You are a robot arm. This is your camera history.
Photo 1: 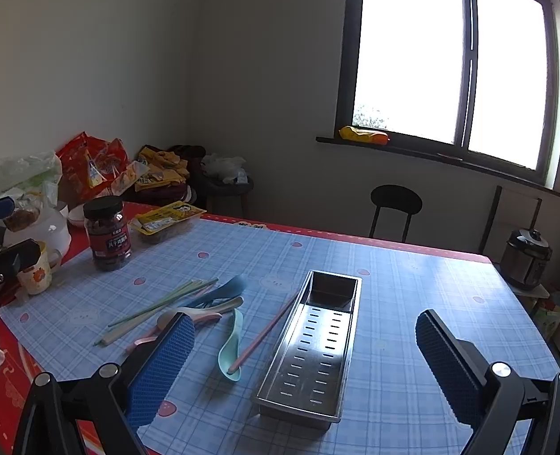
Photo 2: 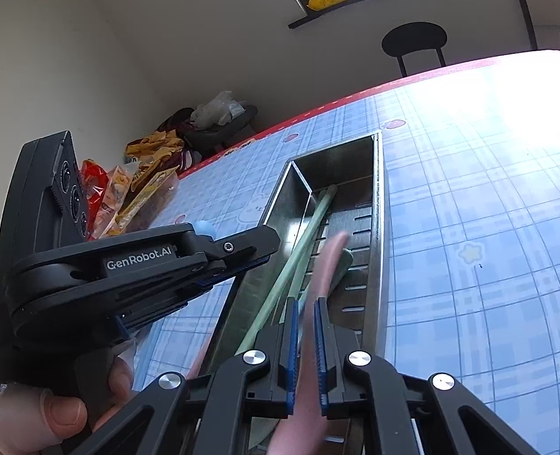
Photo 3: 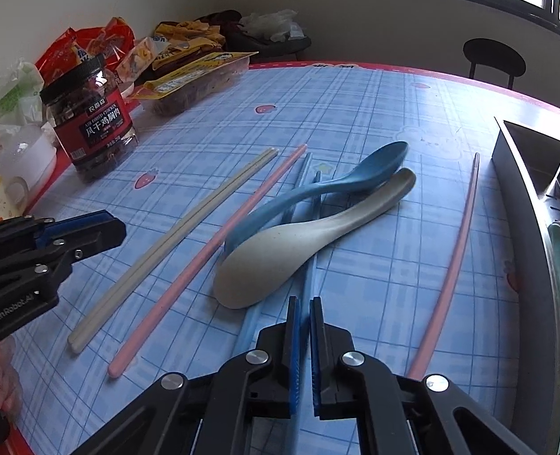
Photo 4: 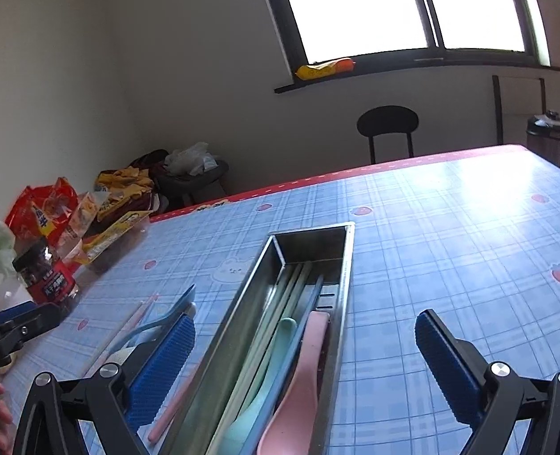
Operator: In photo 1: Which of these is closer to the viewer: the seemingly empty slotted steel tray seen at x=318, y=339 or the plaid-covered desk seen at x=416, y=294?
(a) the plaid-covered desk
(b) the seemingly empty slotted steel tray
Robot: b
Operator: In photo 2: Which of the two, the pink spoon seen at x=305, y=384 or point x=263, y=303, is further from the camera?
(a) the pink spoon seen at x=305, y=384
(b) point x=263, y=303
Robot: b
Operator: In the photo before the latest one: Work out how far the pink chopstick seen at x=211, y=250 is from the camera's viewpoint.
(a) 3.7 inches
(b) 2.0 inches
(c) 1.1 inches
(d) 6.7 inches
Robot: d
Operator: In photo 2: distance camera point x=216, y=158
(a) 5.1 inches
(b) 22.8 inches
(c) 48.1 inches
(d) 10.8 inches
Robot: b
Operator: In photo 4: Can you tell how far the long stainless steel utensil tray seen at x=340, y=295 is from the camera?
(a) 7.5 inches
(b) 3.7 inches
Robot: a
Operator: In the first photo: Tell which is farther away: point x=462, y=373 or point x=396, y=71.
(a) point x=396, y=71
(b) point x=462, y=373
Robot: a
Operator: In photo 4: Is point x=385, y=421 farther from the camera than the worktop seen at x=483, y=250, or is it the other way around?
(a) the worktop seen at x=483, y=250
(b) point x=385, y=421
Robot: a
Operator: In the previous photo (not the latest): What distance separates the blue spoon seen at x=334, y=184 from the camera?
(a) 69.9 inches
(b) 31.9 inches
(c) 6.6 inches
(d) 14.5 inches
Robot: c
